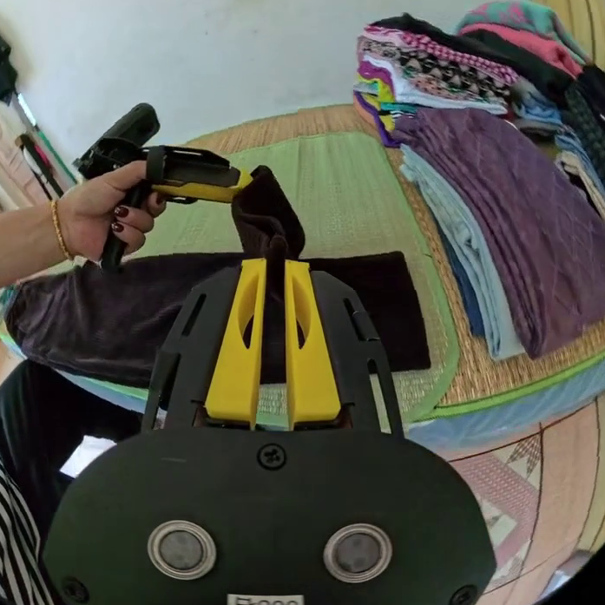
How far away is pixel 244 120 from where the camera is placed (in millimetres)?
1015

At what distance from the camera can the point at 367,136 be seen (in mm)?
751

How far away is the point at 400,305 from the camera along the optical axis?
406 mm

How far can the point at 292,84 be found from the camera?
0.860 meters

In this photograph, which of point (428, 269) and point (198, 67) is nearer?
point (428, 269)

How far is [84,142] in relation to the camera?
900 millimetres

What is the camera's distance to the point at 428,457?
51 mm

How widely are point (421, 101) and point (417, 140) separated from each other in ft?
0.691

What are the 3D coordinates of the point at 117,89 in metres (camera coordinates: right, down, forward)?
(-0.944, -1.092, 0.696)

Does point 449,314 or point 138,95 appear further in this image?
point 138,95

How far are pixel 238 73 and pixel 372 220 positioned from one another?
1011 mm

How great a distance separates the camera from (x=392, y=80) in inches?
19.49

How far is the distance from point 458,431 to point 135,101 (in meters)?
1.752

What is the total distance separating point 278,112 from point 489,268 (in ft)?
3.930

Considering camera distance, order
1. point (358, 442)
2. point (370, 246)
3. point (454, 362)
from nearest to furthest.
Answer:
1. point (358, 442)
2. point (454, 362)
3. point (370, 246)

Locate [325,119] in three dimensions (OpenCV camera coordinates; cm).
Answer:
(12.5, -80.6, 89.1)

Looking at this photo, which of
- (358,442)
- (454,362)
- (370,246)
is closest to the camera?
(358,442)

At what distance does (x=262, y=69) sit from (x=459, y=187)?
1.055m

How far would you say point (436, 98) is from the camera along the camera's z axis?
475mm

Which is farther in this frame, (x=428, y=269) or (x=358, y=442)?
(x=428, y=269)

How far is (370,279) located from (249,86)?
3.713 feet

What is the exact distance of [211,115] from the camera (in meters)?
0.963

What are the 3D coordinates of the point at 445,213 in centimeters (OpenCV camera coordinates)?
(29.5, -16.7, 42.7)
